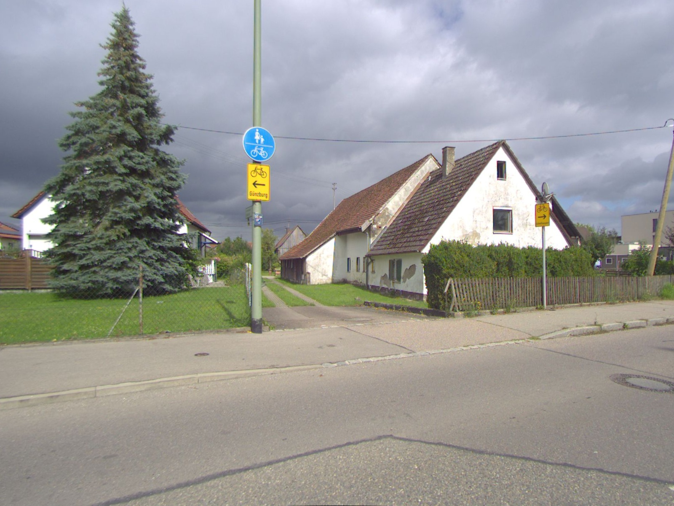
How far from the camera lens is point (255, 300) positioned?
7.49m

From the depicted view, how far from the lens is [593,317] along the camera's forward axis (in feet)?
30.6

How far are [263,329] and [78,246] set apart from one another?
42.1 ft

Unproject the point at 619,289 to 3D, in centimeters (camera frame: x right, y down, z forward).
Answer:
(972, 120, 1417)

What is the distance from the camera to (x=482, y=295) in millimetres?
10652

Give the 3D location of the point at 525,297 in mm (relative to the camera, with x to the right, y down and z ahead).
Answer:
(5269, 1211, 11543)

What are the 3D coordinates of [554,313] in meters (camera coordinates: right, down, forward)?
(5.36, 1.42, 10.16)

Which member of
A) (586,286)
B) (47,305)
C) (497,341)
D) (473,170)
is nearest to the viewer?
(497,341)

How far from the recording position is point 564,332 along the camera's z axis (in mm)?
8111

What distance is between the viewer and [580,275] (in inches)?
512

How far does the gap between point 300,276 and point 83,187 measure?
55.8 ft

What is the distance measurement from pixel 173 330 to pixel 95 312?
5.13m

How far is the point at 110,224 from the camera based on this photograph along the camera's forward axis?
56.5 ft

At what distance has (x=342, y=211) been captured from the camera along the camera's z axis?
37220 millimetres

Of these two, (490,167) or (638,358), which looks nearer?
(638,358)

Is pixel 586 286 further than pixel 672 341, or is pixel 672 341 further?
pixel 586 286

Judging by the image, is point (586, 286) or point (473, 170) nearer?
point (586, 286)

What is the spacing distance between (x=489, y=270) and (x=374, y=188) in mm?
20994

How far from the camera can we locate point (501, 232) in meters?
20.1

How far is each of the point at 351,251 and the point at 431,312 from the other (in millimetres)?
18898

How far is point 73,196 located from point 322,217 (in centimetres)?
2950

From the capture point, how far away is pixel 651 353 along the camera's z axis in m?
6.57

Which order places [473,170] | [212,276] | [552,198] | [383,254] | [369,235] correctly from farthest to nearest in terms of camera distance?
[552,198] > [212,276] > [369,235] > [383,254] > [473,170]
